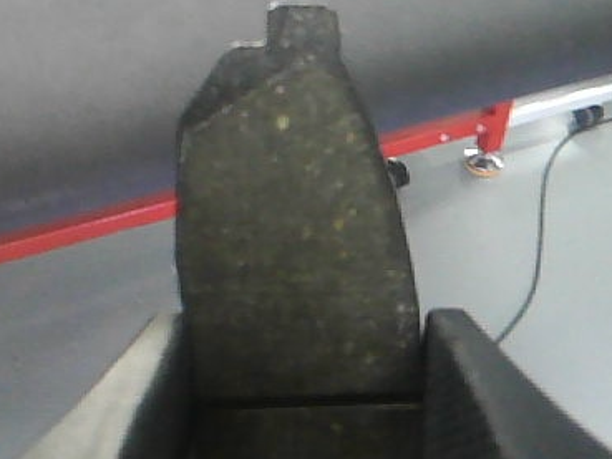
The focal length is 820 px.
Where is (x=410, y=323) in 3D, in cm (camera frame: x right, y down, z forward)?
(1.5, 1.4, 12.0)

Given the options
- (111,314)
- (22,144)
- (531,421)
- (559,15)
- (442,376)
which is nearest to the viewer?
(531,421)

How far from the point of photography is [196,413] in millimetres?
115

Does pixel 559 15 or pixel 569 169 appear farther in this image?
pixel 569 169

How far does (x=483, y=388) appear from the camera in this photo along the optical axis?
0.312 feet

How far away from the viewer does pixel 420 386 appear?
11.9 cm

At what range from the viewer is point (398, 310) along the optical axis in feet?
0.39

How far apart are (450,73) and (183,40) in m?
0.20

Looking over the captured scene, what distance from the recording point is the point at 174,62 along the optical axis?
562 millimetres

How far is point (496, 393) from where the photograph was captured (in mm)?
94

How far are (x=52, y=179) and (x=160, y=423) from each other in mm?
453

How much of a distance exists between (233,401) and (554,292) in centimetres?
158.6

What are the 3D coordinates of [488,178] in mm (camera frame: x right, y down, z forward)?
(415, -117, 1860)

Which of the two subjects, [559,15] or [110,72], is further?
[559,15]

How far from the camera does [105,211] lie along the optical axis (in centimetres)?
49.0

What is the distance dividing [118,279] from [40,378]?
24.5 centimetres

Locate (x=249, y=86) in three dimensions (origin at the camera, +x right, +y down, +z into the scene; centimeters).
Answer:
(-0.9, -2.1, 12.1)

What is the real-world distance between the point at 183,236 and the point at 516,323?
59.47 inches

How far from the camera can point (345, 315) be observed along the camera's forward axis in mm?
119

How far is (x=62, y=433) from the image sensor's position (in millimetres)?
88

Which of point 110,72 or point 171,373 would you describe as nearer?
point 171,373

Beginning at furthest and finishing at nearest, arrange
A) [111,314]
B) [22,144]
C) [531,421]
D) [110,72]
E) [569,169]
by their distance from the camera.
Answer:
[569,169], [111,314], [110,72], [22,144], [531,421]

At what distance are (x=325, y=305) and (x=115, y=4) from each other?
1.781 feet
